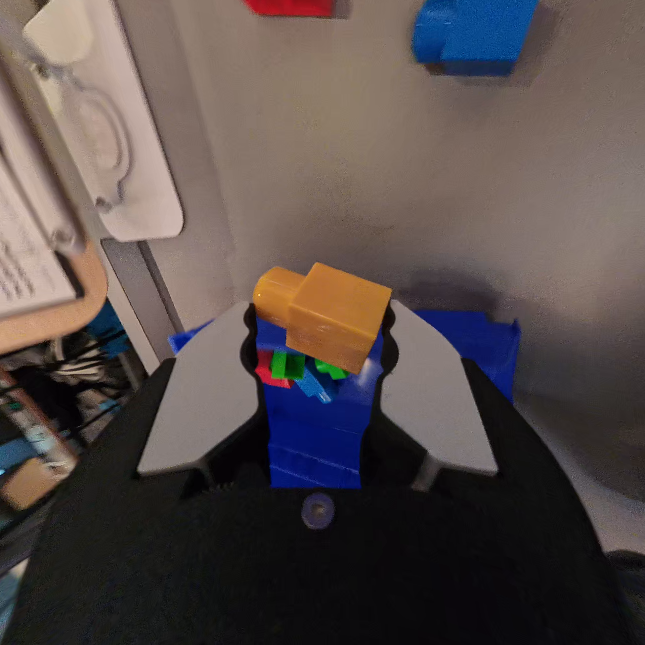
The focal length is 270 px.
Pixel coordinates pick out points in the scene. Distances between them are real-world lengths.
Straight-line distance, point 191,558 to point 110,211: 46 cm.
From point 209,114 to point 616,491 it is 51 cm.
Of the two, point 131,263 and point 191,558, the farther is point 131,263.
